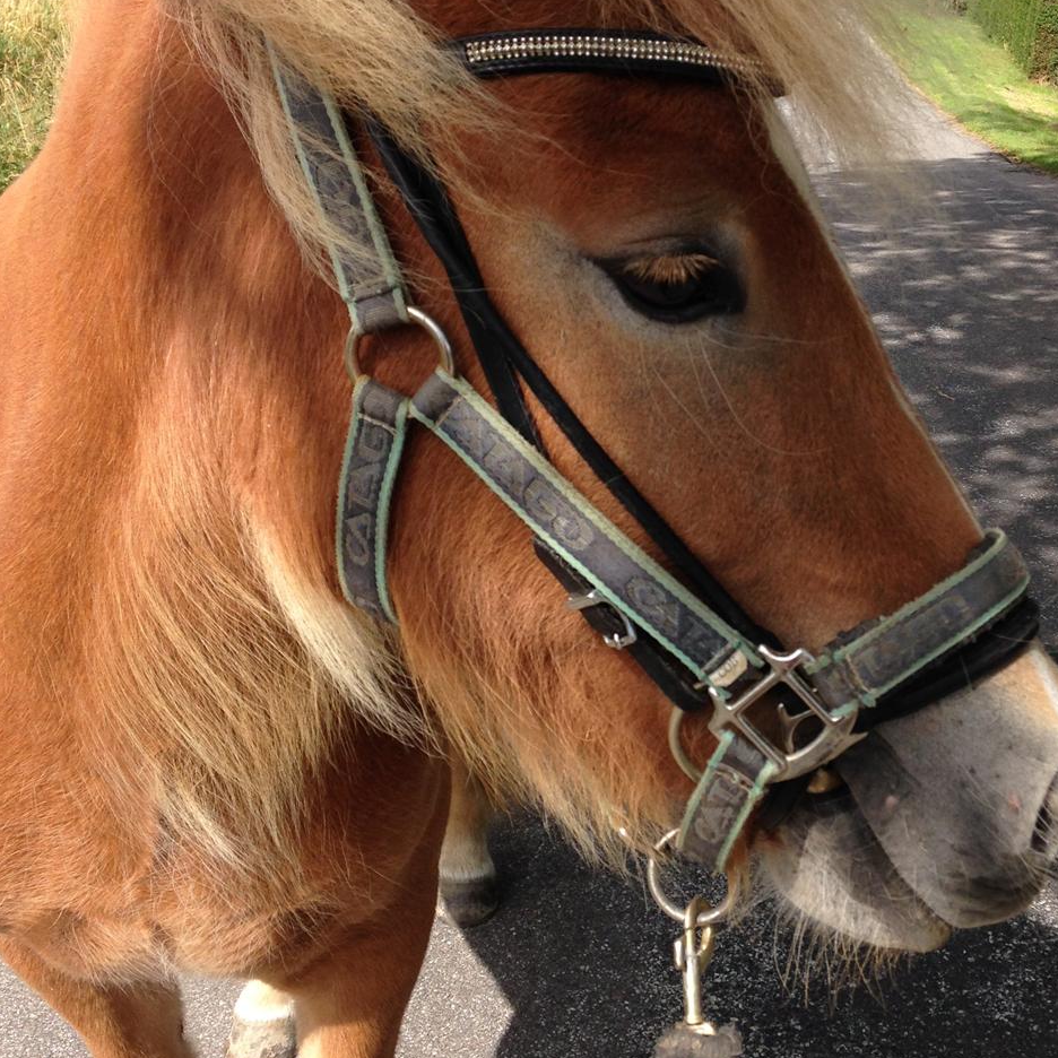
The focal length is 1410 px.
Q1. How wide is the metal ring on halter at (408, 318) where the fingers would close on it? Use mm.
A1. 41

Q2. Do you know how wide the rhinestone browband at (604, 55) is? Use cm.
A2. 1.5

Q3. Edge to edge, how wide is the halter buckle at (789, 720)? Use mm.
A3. 46

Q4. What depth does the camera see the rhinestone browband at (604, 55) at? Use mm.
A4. 552

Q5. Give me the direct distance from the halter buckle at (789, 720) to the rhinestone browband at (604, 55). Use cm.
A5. 28.0

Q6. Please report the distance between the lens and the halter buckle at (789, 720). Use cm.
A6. 58.6

